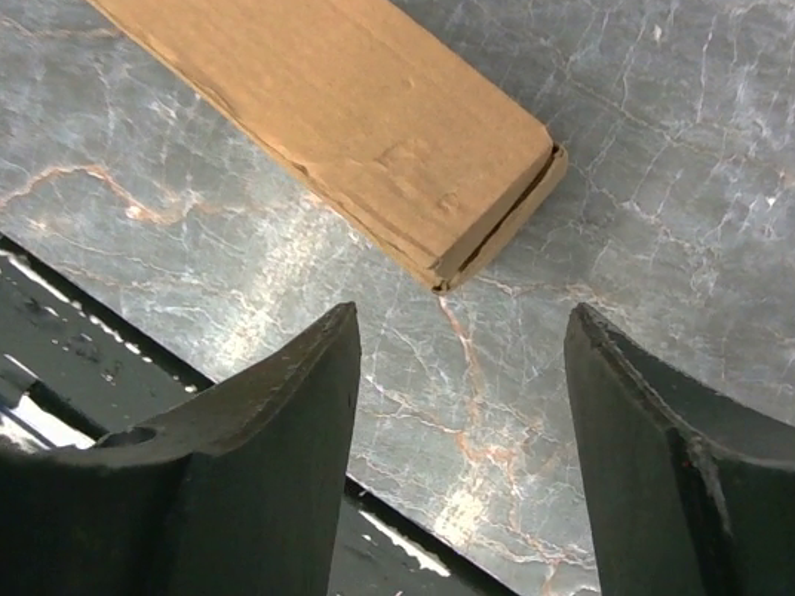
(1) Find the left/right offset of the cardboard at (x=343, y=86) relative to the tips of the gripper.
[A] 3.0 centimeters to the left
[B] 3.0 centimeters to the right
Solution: [A] 3.0 centimeters to the left
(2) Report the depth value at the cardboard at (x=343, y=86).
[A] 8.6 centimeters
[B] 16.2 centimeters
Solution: [B] 16.2 centimeters
